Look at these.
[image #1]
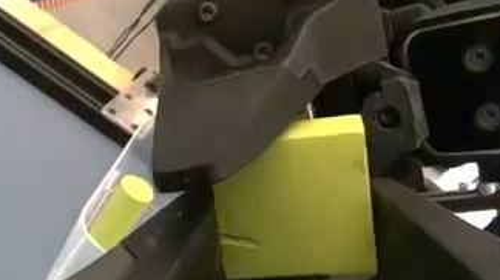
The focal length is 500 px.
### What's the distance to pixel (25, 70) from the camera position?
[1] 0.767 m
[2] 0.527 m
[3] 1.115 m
2

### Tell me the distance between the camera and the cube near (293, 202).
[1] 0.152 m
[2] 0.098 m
2

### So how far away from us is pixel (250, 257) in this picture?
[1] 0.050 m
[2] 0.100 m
2

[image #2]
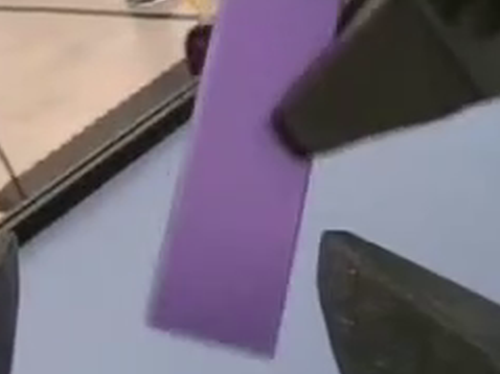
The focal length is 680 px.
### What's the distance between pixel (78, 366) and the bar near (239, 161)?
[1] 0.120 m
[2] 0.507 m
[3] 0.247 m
3

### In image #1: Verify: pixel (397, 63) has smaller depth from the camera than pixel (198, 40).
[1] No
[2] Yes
1

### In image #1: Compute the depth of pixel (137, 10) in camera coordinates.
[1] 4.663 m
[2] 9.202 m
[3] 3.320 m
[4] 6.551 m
3

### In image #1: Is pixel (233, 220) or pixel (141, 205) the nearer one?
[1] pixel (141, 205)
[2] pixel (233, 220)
2

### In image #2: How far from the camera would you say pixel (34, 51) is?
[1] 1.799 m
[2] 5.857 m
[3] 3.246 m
3

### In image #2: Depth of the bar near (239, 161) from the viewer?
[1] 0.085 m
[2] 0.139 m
2

